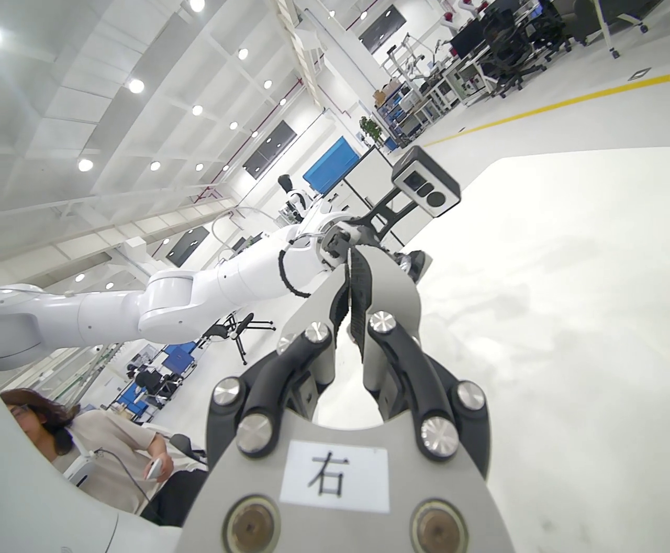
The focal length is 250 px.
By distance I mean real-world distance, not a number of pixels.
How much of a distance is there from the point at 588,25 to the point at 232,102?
18.099ft

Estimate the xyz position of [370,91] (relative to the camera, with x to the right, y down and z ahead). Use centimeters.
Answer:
(58.2, -335.5, 481.0)

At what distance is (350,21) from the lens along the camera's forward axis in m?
5.165

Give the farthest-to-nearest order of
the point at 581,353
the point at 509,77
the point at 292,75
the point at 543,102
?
1. the point at 292,75
2. the point at 509,77
3. the point at 543,102
4. the point at 581,353

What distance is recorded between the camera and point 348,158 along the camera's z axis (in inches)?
86.66

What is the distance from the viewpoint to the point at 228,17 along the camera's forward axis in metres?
3.363

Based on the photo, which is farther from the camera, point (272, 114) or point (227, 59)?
point (272, 114)

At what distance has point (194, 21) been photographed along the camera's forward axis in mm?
2933

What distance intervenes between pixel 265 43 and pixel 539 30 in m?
4.332

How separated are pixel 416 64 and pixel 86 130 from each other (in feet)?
20.042

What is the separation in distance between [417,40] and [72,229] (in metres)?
7.610

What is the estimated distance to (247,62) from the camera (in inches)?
171.58

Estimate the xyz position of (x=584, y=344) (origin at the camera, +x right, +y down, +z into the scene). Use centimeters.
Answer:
(20.3, 6.8, 19.7)

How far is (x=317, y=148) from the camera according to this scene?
234.99 inches

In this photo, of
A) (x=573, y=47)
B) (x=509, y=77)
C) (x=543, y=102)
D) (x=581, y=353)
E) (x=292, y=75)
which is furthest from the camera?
(x=292, y=75)

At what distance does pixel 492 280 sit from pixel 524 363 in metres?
0.127

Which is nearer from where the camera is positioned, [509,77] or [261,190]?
[509,77]

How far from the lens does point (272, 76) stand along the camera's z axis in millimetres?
5146

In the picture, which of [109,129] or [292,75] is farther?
[292,75]

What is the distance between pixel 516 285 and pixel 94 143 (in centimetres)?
496.6

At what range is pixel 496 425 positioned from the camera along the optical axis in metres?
0.207

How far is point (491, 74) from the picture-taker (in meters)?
3.754

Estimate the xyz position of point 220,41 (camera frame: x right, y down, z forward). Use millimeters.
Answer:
(-1852, -3387, 3580)
